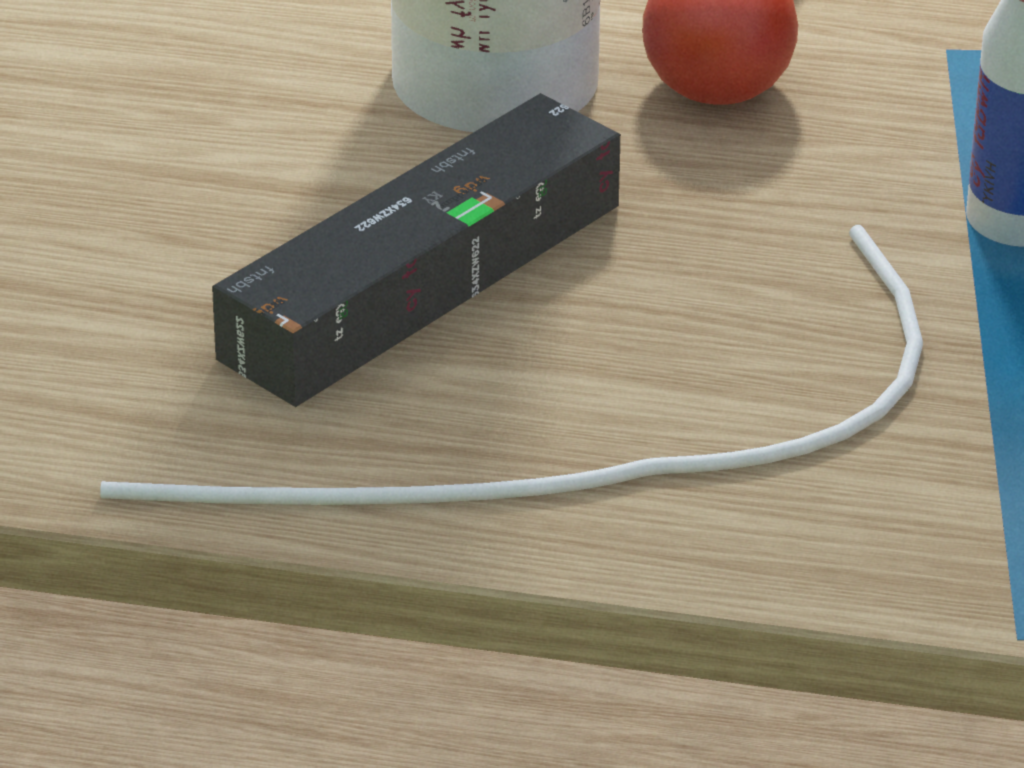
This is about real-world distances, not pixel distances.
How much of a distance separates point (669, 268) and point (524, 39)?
12.2 cm

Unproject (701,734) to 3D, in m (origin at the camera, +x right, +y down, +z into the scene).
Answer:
(0.128, 0.236, 2.616)

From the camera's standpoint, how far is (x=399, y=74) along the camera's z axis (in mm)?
1631

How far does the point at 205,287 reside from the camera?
5.016 ft

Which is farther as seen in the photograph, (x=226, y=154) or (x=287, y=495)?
(x=226, y=154)

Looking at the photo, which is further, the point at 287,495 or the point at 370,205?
the point at 370,205

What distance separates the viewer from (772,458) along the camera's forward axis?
143.9cm

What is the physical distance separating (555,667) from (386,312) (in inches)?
47.57

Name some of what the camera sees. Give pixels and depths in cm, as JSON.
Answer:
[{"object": "box", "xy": [415, 249], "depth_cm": 148.7}]

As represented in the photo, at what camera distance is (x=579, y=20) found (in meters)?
1.603

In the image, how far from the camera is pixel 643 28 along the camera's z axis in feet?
5.325

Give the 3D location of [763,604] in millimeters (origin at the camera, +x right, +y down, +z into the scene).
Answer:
(89, 78, 1379)

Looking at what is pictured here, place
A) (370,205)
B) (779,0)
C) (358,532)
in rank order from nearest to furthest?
(358,532) → (370,205) → (779,0)

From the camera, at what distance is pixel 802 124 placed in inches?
63.95

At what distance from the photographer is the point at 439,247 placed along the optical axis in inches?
58.76

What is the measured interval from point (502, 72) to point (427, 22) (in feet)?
0.122

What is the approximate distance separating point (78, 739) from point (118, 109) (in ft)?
3.440

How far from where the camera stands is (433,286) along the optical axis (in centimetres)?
150.0
